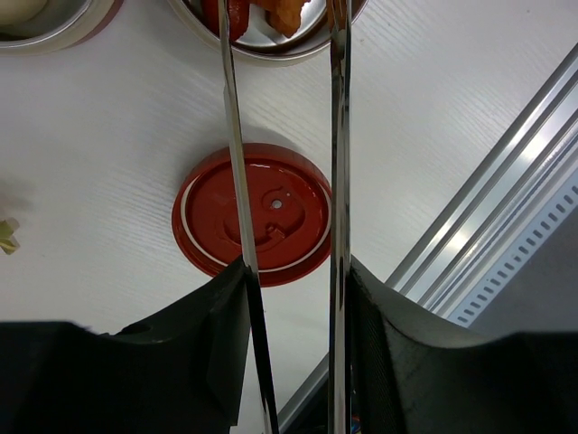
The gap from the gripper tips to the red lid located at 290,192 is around 4 inches.
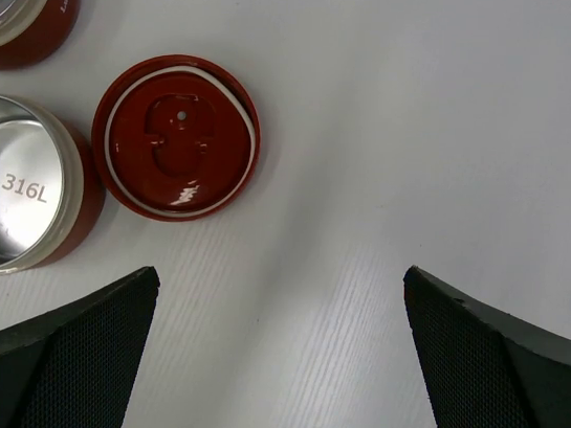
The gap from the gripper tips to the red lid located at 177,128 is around 7 inches.
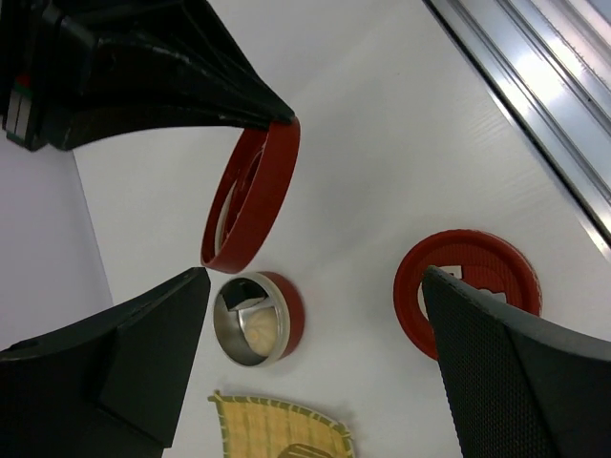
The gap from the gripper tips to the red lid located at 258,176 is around 3 inches.
